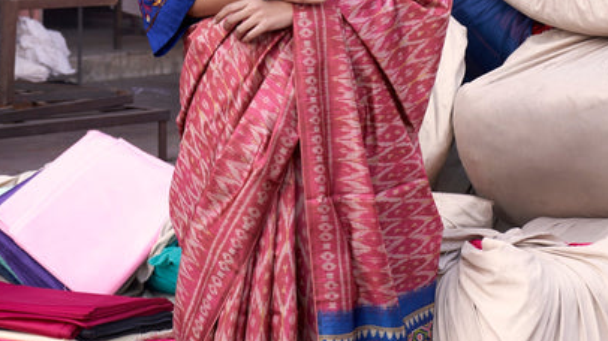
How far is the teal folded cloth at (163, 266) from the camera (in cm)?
414.5
